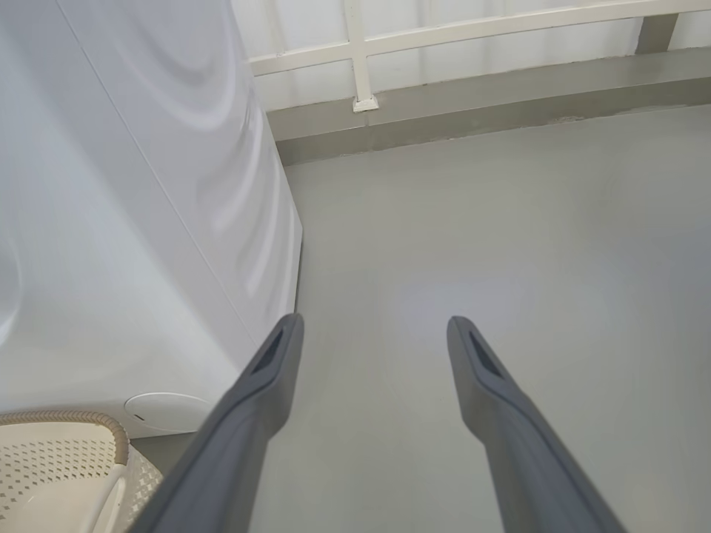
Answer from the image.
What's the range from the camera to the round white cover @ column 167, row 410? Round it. ~41 centimeters.
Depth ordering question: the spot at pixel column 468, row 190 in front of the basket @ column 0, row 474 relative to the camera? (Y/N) N.
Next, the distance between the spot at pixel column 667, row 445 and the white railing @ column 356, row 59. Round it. ~95 centimeters.
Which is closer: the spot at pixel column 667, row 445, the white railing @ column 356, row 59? The spot at pixel column 667, row 445.
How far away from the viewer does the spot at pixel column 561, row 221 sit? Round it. ~65 centimeters.
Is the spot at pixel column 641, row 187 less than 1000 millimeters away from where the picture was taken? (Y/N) Y.
